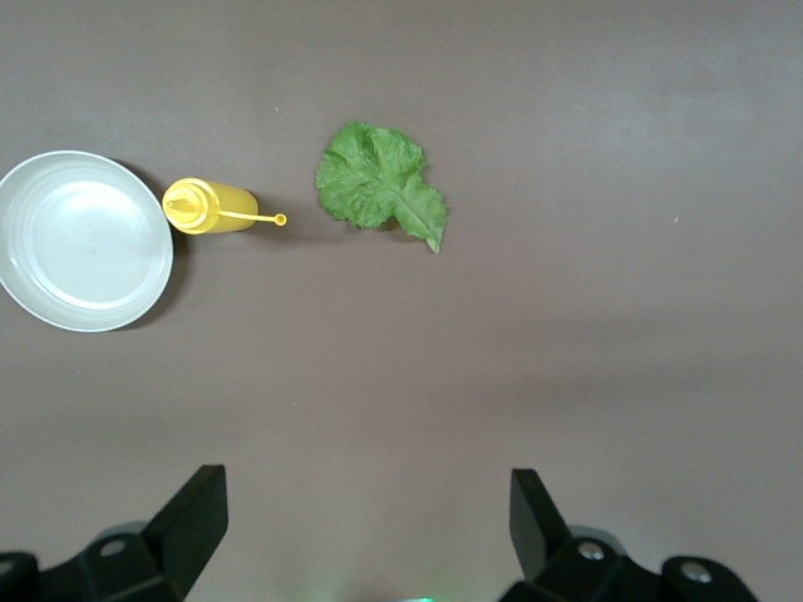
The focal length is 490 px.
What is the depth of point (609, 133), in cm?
55.3
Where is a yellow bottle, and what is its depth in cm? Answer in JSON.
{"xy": [198, 206], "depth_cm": 40.5}
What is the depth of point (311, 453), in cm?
61.0
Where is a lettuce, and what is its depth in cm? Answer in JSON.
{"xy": [369, 182], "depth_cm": 54.0}
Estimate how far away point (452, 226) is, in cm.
56.5
